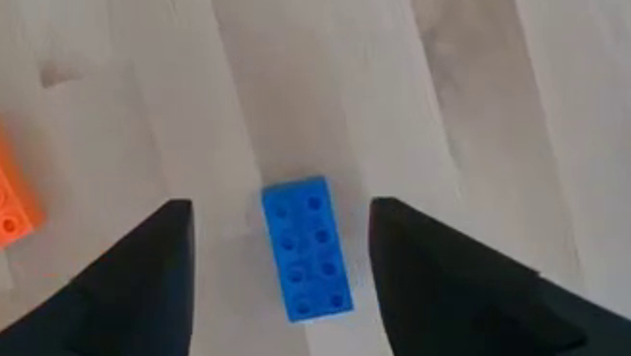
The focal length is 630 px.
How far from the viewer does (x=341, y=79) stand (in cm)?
31.2

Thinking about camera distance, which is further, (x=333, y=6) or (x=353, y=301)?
(x=353, y=301)

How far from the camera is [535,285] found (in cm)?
8.5

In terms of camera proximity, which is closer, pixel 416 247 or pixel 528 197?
pixel 416 247

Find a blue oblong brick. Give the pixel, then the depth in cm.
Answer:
[304, 249], 30.5 cm

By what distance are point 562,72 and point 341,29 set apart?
10.9 centimetres

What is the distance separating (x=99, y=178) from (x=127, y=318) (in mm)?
260

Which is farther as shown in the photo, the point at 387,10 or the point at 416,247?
the point at 387,10

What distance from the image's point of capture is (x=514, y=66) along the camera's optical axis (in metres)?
0.318

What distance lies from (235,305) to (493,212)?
0.139m

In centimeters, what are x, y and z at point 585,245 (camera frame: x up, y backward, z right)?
(-3.3, -33.9, 13.3)

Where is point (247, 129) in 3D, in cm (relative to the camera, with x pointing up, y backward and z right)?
(2.4, -31.2, -3.5)

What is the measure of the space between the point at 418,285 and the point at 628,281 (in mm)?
293

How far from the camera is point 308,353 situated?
1.106 feet

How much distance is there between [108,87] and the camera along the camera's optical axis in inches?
11.89

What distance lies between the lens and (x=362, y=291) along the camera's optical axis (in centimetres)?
33.3

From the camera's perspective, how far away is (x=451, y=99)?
31.8cm

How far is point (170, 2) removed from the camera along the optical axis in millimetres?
297
